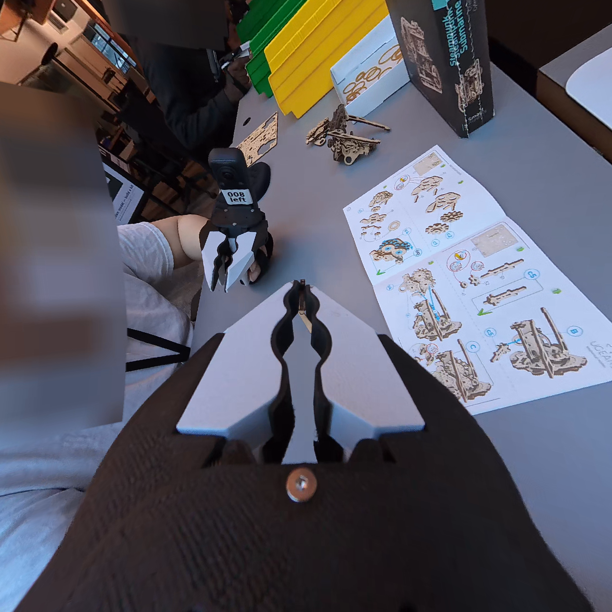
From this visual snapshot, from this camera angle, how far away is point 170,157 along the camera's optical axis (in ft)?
7.744

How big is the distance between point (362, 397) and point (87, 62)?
726.6 cm

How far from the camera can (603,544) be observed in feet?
0.474

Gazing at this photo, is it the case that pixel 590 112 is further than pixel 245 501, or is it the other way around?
pixel 590 112

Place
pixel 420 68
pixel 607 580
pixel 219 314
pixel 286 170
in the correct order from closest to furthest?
pixel 607 580 → pixel 420 68 → pixel 219 314 → pixel 286 170

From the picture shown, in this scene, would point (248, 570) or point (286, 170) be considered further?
point (286, 170)

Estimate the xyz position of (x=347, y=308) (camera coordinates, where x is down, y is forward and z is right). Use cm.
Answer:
(0.3, 31.1, 5.0)

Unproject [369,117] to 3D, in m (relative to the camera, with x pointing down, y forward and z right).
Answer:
(-0.324, 0.442, 0.109)

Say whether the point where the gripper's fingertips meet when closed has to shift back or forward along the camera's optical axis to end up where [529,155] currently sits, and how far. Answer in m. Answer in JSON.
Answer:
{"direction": "forward", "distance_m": 0.103}

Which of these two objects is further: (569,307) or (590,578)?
(569,307)

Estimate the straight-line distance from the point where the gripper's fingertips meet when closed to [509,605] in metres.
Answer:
0.133

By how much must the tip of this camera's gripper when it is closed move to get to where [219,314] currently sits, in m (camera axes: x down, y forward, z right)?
(0.029, 0.320, -0.159)

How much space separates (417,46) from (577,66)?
0.532 feet

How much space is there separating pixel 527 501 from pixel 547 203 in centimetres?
23.8

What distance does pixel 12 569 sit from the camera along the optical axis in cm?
21.2

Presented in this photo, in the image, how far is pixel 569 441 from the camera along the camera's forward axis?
16.7 centimetres

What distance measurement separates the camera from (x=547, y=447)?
0.564 feet

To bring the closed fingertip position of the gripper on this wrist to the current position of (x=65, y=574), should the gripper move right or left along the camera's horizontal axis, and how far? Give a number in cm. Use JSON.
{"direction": "left", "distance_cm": 3.8}

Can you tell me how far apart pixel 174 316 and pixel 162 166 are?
8.703ft

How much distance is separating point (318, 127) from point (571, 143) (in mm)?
402

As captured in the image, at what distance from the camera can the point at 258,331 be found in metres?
0.097

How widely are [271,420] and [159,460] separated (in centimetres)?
2.7

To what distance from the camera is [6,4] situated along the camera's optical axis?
3890 mm

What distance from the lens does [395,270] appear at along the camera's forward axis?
11.43 inches

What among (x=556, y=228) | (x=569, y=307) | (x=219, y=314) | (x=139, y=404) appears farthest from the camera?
(x=219, y=314)

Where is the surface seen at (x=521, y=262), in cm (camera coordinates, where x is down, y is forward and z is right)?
(-3.8, 22.1, 18.6)

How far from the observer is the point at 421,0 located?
233 millimetres
